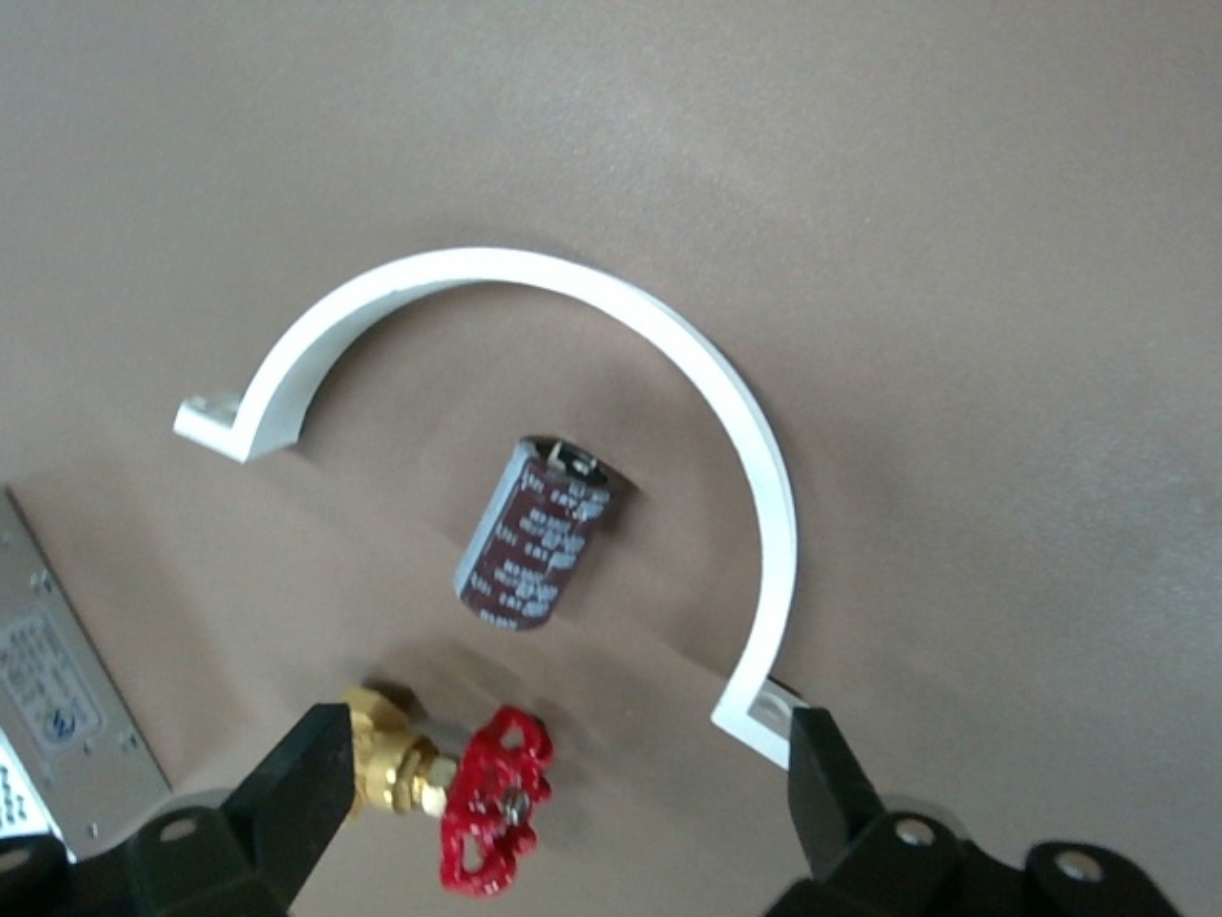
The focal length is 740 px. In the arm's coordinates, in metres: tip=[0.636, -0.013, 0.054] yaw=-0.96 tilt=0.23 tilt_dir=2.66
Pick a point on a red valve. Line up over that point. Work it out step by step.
Red valve: pixel (493, 805)
Where the gripper would land: (623, 636)
Gap right in the image: about -0.030 m
Gap up in the image: about -0.035 m
Image right, in the arm's axes = (cos(yaw), sin(yaw)) = (cos(-0.96), sin(-0.96)) = (0.574, -0.819)
Image up, in the arm's axes = (-sin(yaw), cos(yaw)) = (0.819, 0.574)
Move = gap right * image right + gap up * image up = -0.030 * (0.574, -0.819) + (-0.035) * (0.819, 0.574) = (-0.046, 0.004) m
New position = tip + move = (0.636, -0.013) + (-0.046, 0.004) = (0.590, -0.009) m
Length of the move = sqrt((-0.046)^2 + 0.004^2) = 0.046 m
Lined up before moving (within 0.02 m)? 0.046 >= 0.02, so no
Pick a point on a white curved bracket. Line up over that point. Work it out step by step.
White curved bracket: pixel (573, 289)
Where the gripper would land: (623, 636)
Gap right in the image: about -0.006 m
Gap up in the image: about 0.099 m
Image right, in the arm's axes = (cos(yaw), sin(yaw)) = (cos(-0.96), sin(-0.96)) = (0.574, -0.819)
Image up, in the arm's axes = (-sin(yaw), cos(yaw)) = (0.819, 0.574)
Move = gap right * image right + gap up * image up = -0.006 * (0.574, -0.819) + 0.099 * (0.819, 0.574) = (0.078, 0.062) m
New position = tip + move = (0.636, -0.013) + (0.078, 0.062) = (0.714, 0.049) m
Length of the move = sqrt(0.078^2 + 0.062^2) = 0.100 m
Lined up before moving (within 0.02 m)? 0.100 >= 0.02, so no
